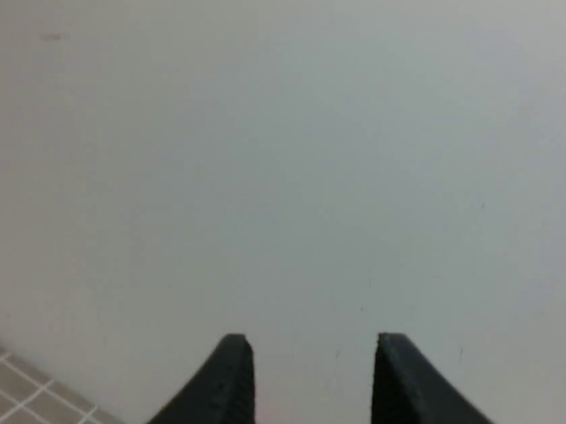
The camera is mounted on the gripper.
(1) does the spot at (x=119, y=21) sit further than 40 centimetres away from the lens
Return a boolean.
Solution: true
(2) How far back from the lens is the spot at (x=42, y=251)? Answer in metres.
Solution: 0.588 metres
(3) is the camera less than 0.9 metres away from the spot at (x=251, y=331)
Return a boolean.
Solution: true
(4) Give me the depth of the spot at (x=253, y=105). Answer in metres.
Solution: 0.554 metres
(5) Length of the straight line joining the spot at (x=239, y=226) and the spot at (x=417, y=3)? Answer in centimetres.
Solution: 25.3 centimetres
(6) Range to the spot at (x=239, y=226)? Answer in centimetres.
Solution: 57.0 centimetres
